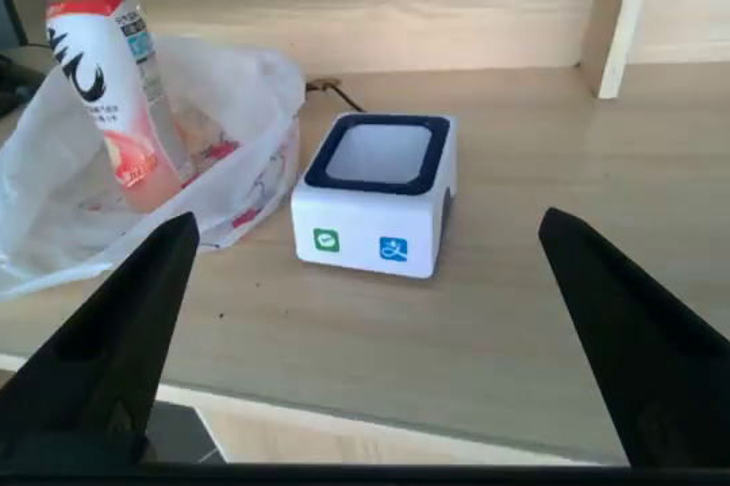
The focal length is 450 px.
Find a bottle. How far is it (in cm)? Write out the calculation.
Pixel: (100, 41)
Opposite edges: (89, 110), (161, 83)
Size in the image = √((161 − 89)² + (110 − 83)²) = 77 px
Real size ≈ 5.6 cm
Depth = focal length × real size / size in the image = 450 × 5.6 / 77 = 32.7 cm
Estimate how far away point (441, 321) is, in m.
0.273
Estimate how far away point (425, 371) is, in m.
0.249
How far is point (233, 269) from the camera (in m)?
0.329
